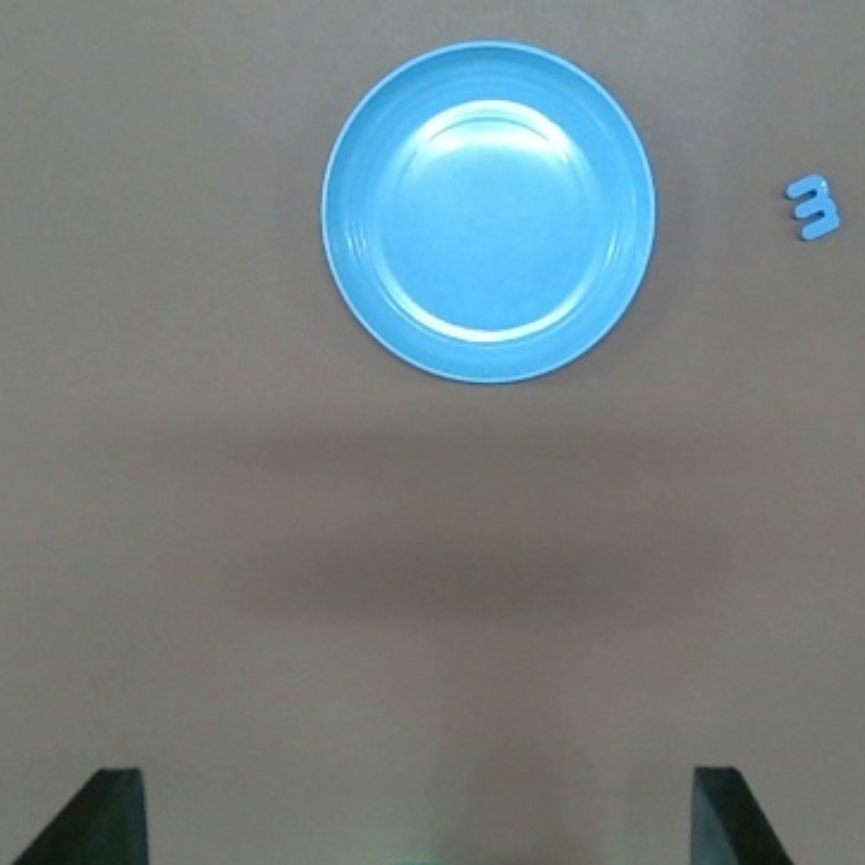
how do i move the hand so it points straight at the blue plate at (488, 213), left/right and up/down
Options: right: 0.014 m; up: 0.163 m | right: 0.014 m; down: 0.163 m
right: 0.014 m; up: 0.163 m

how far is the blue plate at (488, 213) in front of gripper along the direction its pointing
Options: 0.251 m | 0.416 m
0.416 m

